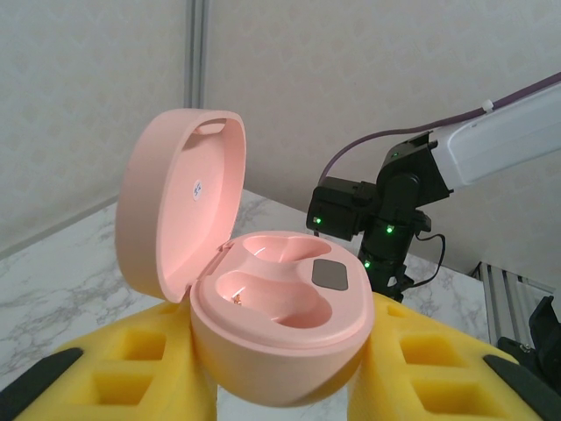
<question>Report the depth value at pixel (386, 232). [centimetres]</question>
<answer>Its depth is about 39.8cm.</answer>
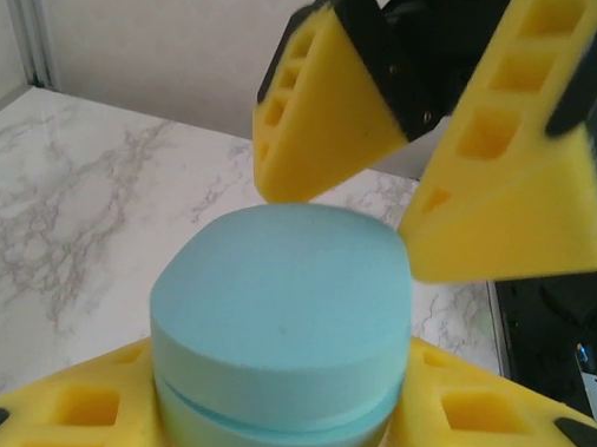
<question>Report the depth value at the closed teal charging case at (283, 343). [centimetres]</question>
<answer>Its depth is about 6.0cm.</answer>
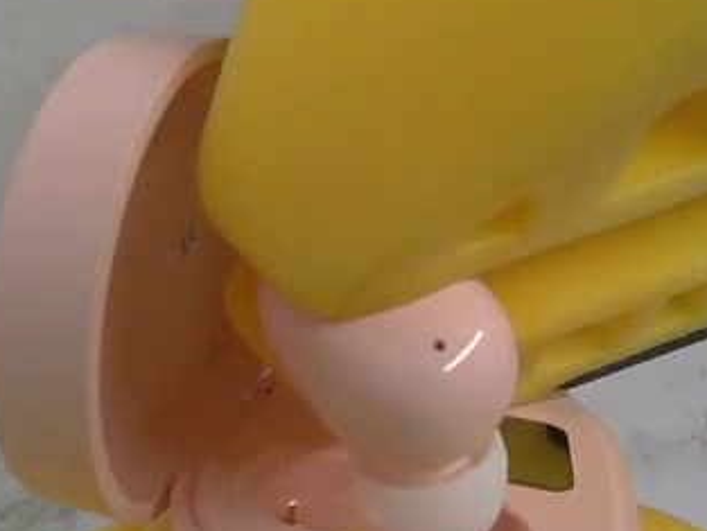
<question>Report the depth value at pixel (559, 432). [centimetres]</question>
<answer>Its depth is about 8.9cm.</answer>
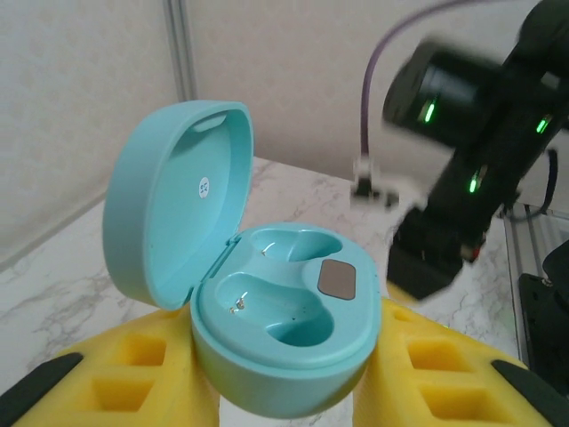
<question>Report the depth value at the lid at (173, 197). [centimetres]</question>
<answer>Its depth is about 8.1cm.</answer>
